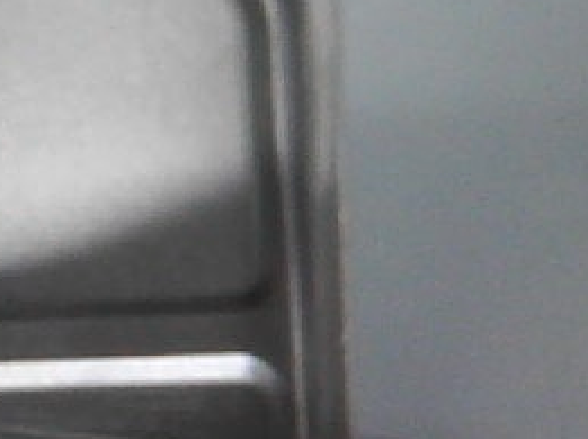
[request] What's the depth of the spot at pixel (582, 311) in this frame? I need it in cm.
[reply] approximately 92.3cm
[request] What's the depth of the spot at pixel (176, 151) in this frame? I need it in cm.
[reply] approximately 13.6cm
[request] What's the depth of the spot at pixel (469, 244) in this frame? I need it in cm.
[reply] approximately 92.6cm
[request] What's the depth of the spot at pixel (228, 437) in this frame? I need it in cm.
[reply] approximately 14.3cm
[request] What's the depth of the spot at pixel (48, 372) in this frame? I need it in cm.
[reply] approximately 14.2cm
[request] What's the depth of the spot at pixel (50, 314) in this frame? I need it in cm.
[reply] approximately 14.1cm
